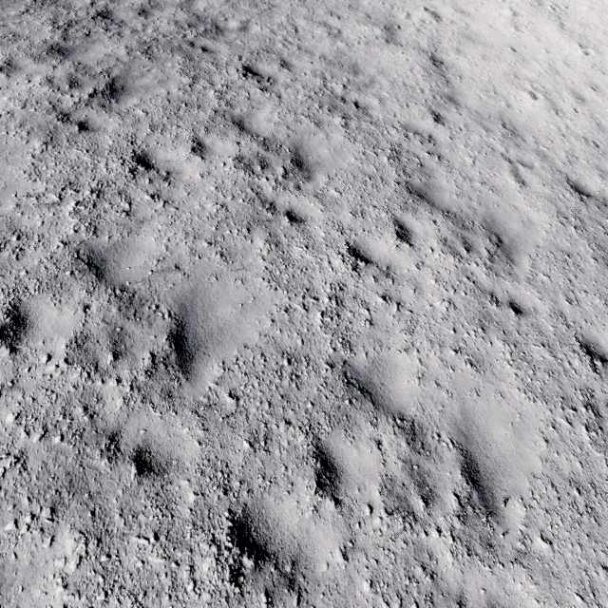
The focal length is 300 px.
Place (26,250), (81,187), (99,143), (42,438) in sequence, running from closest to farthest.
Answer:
(42,438) → (26,250) → (81,187) → (99,143)

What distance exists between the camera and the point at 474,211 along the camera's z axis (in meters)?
6.13

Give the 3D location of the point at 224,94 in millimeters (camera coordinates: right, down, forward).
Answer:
(-1772, -4678, 6789)

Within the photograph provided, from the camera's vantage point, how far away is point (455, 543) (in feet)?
11.4

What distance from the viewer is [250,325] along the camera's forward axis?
14.0 feet

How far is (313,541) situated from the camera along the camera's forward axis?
3242 millimetres

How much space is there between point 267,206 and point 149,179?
2025 millimetres

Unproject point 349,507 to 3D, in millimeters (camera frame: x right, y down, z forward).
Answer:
(514, 2320, 3461)

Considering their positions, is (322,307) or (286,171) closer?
(322,307)

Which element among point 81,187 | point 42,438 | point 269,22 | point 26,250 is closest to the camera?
point 42,438

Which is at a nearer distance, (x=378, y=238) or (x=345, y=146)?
(x=378, y=238)

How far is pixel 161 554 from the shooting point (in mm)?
2951

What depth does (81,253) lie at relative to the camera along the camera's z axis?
4273 millimetres

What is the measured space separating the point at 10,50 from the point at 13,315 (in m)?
6.37

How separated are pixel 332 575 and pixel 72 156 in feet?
23.0

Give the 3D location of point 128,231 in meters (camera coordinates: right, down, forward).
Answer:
(-2.64, -1.10, 4.58)

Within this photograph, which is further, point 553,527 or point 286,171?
point 286,171

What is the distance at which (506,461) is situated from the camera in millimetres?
3980

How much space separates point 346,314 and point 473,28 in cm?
1231

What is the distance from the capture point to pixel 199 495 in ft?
10.6

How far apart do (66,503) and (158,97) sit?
710cm

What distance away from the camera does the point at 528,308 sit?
517 cm

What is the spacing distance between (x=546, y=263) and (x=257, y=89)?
717 centimetres
